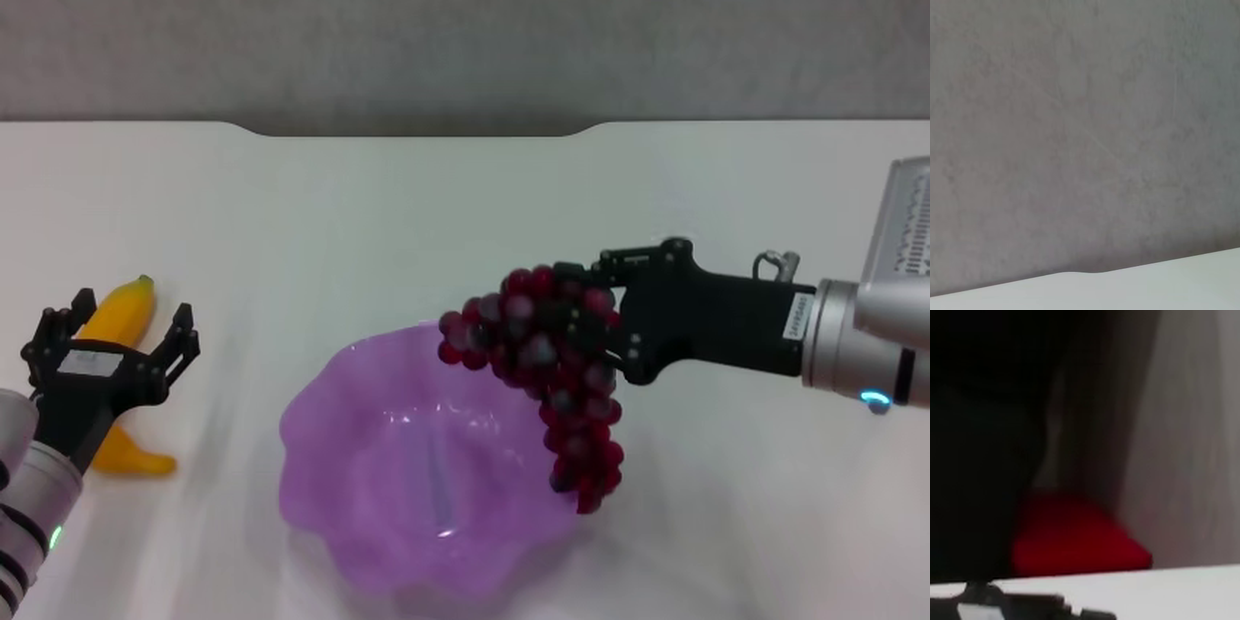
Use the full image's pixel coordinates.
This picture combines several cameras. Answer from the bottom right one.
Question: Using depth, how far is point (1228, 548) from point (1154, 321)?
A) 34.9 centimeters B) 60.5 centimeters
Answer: A)

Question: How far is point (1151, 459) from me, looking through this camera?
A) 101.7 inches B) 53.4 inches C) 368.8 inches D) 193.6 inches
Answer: B)

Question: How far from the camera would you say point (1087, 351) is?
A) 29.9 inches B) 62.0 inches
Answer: B)

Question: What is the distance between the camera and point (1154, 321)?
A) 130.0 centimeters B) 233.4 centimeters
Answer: A)

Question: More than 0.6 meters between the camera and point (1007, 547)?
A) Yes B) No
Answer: A)

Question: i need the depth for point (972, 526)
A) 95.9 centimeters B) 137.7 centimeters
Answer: B)

